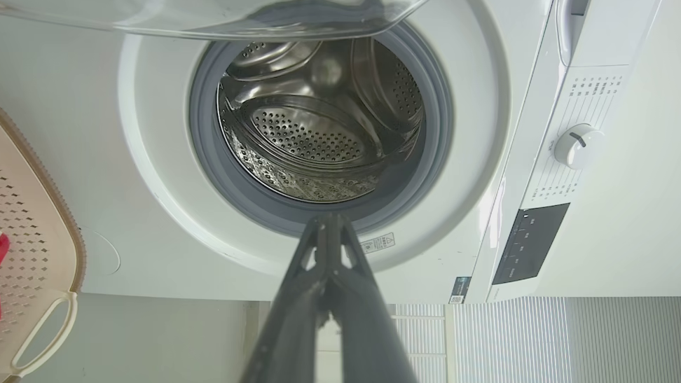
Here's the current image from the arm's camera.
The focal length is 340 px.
For the surface at <680, 26> and the surface at <604, 257>, which is farther from the camera? -> The surface at <604, 257>.
For the surface at <614, 8> and the surface at <251, 180>, which is farther from the camera? -> The surface at <251, 180>.
For the surface at <34, 222> and the surface at <106, 246>, which is farther from the camera? -> The surface at <106, 246>.
How far away does the surface at <460, 174> sit from the point where this was shot? Roughly is fine. Spell it out. -> Forty-eight centimetres.
If you stretched a string from the surface at <251, 180> straight to the surface at <680, 26>, how long would it be? Roughly is fine. Spell it out. -> Fifty-nine centimetres.
Give me the direct distance from the surface at <460, 174> to the surface at <34, 222>. Roughly is fine. Spell it out. -> Fifty-nine centimetres.
